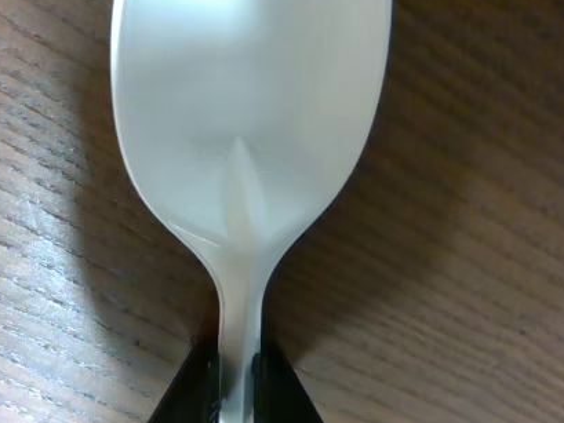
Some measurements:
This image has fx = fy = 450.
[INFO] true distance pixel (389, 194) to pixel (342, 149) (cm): 1.4
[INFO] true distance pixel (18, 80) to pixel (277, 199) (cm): 4.7
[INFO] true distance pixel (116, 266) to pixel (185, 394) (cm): 2.9
